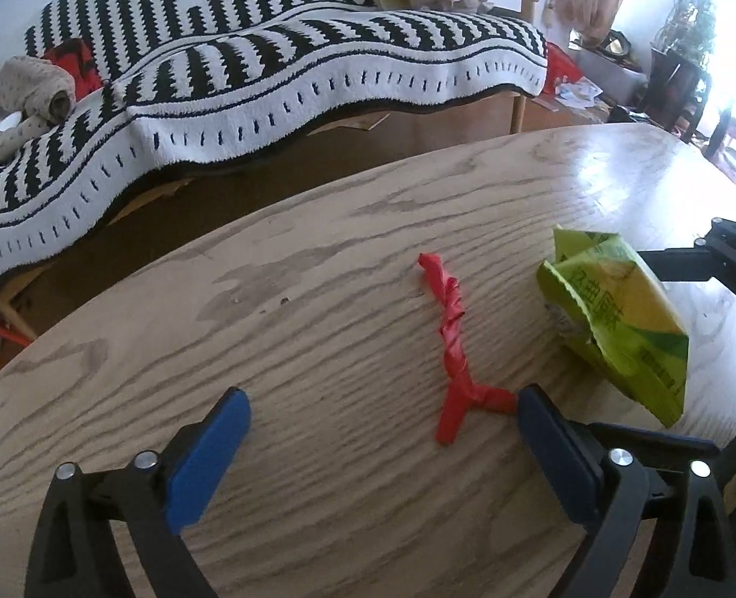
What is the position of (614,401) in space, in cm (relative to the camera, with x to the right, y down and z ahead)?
(10.5, 4.5, 10.9)

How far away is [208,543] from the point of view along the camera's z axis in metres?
0.086

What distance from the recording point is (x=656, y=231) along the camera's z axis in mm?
170

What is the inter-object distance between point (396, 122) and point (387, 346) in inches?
52.04

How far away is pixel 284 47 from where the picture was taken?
45.5 centimetres

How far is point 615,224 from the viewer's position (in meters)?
0.173

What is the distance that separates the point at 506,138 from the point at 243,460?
0.915 ft

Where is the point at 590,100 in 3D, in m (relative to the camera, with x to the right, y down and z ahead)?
(1.445, -1.307, 1.513)

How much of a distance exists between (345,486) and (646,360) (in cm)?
10.9

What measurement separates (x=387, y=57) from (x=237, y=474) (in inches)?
26.77

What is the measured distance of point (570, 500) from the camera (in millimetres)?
63

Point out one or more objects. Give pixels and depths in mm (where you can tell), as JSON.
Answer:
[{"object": "potted plant", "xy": [686, 7]}, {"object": "black-and-white striped blanket", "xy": [250, 72], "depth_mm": 443}, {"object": "plush toy", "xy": [18, 93]}, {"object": "round wooden table", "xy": [324, 325], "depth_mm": 139}]

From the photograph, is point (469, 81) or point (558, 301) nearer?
point (558, 301)

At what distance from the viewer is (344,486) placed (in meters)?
0.101

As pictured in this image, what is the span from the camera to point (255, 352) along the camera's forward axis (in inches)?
5.21

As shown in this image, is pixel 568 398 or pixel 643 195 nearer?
pixel 568 398

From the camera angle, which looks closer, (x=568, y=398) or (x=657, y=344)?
(x=657, y=344)

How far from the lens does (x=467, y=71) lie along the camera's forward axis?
0.604m
